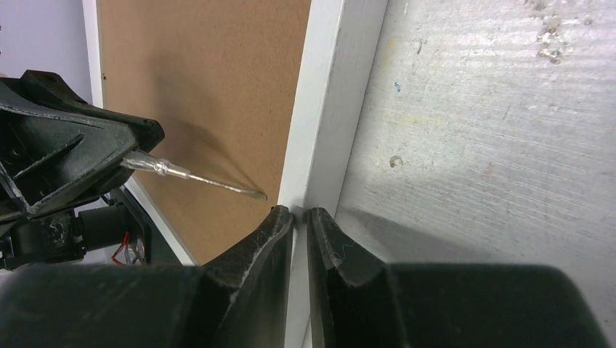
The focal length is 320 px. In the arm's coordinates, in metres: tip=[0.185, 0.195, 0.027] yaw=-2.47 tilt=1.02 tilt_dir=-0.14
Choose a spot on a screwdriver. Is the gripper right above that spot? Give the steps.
Screwdriver: at (137, 161)
Spot straight below the gripper: (299, 212)
Gap right in the image ≈ -0.104 m
Gap up in the image ≈ 0.016 m
Image right, in the arm's axes = (cos(yaw), sin(yaw)) = (cos(-2.47), sin(-2.47)) = (-0.783, -0.622)
Image up, in the arm's axes = (-sin(yaw), cos(yaw)) = (0.622, -0.783)
Move = gap right × image right + gap up × image up = -0.104 × (-0.783, -0.622) + 0.016 × (0.622, -0.783) = (0.091, 0.052) m
New position = tip + move = (0.185, 0.195) + (0.091, 0.052) = (0.276, 0.247) m
Length of the move = √(0.091² + 0.052²) = 0.105 m
Lined up (within 0.02 m)? 0.105 ≥ 0.02, so no
